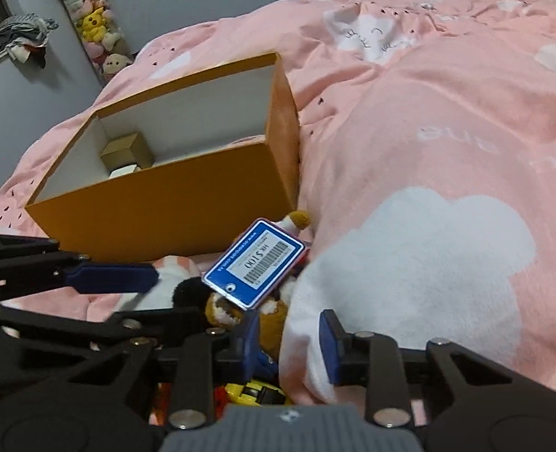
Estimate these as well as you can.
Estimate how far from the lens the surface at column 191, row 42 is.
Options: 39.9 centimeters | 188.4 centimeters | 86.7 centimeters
86.7 centimeters

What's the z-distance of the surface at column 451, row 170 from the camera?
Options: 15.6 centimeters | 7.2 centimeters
15.6 centimeters

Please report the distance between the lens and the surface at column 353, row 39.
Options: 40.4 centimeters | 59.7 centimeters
59.7 centimeters

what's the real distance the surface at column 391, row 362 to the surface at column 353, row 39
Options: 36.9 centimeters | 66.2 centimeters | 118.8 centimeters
66.2 centimeters

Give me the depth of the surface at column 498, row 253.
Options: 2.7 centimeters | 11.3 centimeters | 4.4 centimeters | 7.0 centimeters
11.3 centimeters

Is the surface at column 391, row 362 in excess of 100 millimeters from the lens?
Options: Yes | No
No

